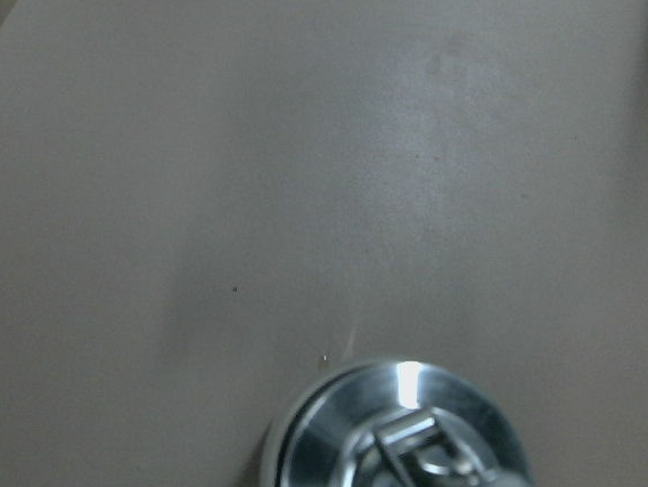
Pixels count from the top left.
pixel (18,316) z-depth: 10 inches
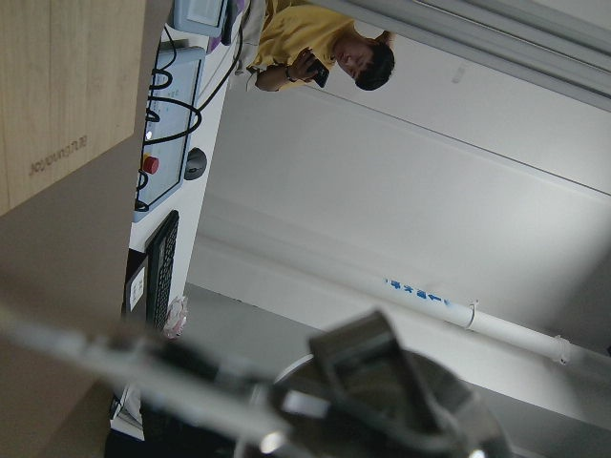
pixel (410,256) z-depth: 101 inches
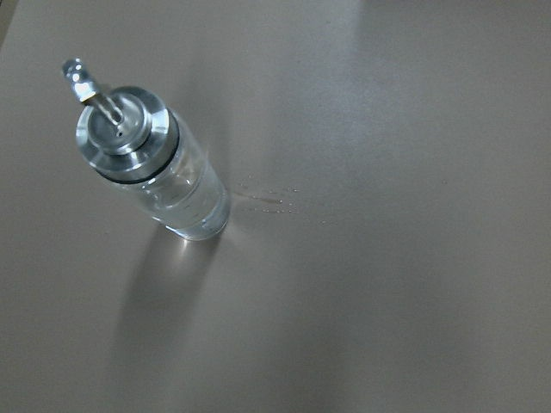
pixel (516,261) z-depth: 13 inches
